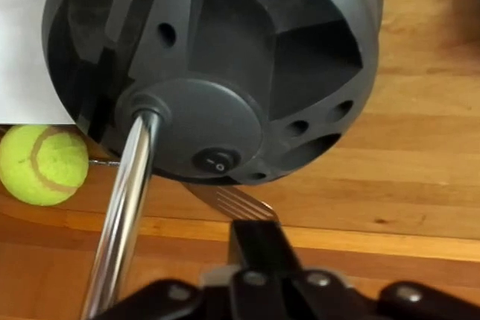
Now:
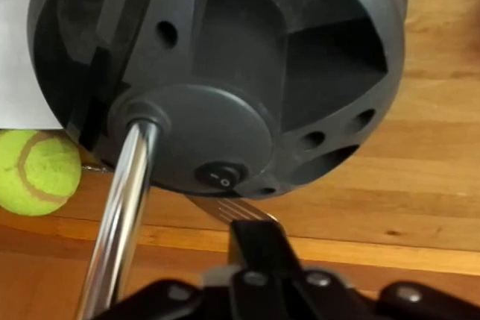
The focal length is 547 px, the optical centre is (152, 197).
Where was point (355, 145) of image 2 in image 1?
[337, 133]
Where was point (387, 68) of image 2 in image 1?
[362, 64]
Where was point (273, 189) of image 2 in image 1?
[264, 174]
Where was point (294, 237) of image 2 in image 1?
[288, 227]
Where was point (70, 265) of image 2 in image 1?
[77, 255]
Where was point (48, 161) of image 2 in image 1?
[59, 154]
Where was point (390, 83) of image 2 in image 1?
[366, 77]
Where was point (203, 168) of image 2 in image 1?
[200, 154]
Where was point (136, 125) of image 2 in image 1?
[139, 116]
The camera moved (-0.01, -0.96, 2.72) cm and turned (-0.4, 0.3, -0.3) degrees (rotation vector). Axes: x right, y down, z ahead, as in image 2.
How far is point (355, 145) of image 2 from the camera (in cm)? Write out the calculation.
In image 1: (337, 133)
Lens distortion: small
Corrected for the turn = (337, 133) rotated by (0.4, -0.3, 0.3) degrees = (334, 130)
Shift in x = 334 − 355 = -21 px
Pixels from centre = 334 − 152 = 182 px
Depth = (focal length × move right − pixels from centre × move ahead) / shift = (547 × (-0.01) − 182 × 2.72) / (-21) = (-5.47 − 495.04) / (-21) = -500.51 / (-21) = 23.8 cm
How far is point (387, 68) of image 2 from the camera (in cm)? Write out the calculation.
In image 1: (362, 64)
Lens distortion: small
Corrected for the turn = (362, 64) rotated by (0.4, -0.3, 0.3) degrees = (360, 61)
Shift in x = 360 − 387 = -27 px
Pixels from centre = 360 − 152 = 208 px
Depth = (focal length × move right − pixels from centre × move ahead) / shift = (547 × (-0.01) − 208 × 2.72) / (-27) = (-5.47 − 565.76) / (-27) = -571.23 / (-27) = 21.2 cm
